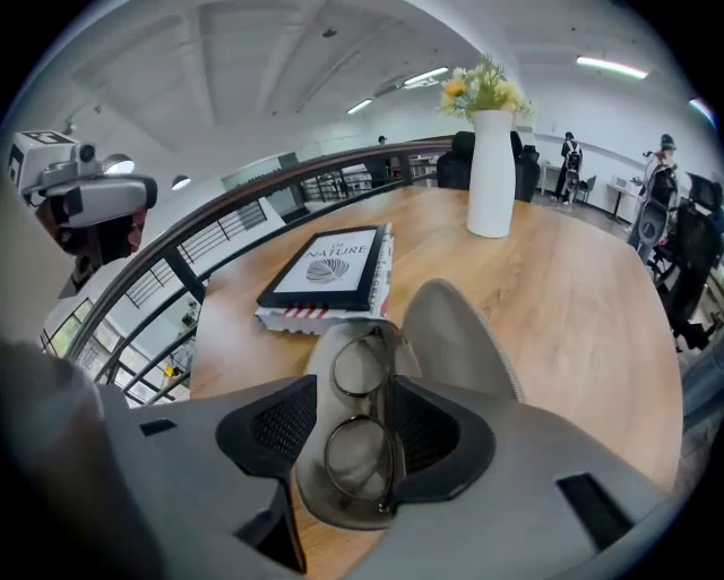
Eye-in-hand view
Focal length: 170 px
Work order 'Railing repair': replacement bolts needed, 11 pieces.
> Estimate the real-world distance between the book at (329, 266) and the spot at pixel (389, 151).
0.95 m.
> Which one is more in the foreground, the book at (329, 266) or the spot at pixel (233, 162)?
The book at (329, 266).
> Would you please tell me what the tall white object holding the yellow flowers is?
It is a white vase.
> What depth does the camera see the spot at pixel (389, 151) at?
0.80 m.
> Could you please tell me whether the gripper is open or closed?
It is open.
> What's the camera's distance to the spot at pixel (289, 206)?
6.22 m.
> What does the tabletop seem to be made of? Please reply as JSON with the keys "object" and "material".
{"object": "tabletop", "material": "wood"}
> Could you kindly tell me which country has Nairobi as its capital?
Kenya
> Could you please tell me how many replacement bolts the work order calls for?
11 pieces
